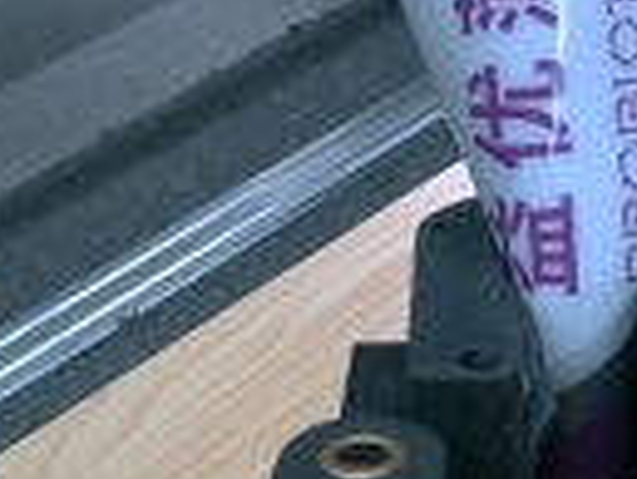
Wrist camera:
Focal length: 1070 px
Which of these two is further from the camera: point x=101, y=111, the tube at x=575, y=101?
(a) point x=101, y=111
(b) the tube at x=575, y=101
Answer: (a) point x=101, y=111
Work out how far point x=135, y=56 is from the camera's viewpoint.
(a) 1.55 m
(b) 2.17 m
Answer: (a) 1.55 m
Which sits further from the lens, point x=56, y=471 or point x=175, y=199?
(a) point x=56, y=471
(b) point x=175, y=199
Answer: (b) point x=175, y=199
